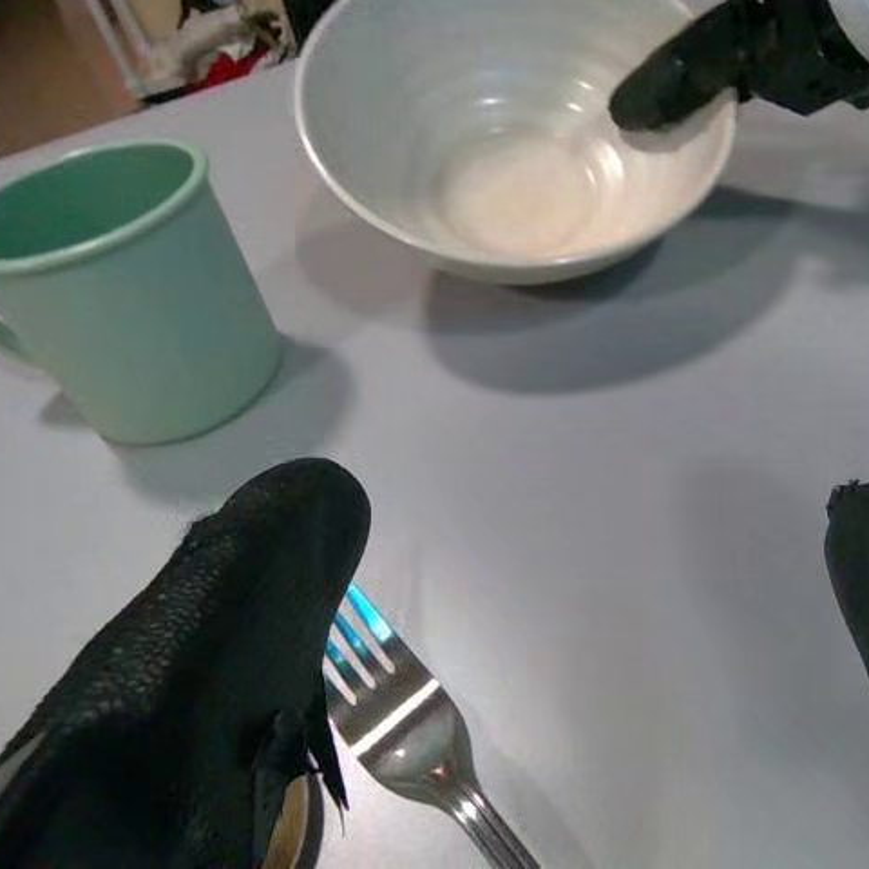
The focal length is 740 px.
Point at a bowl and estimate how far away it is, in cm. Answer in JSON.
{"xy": [457, 125], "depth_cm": 33.1}
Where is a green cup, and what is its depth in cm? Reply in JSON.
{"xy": [105, 261], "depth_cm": 20.7}
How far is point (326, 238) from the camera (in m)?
0.34
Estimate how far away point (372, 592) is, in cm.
20.5
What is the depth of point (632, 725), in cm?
17.1
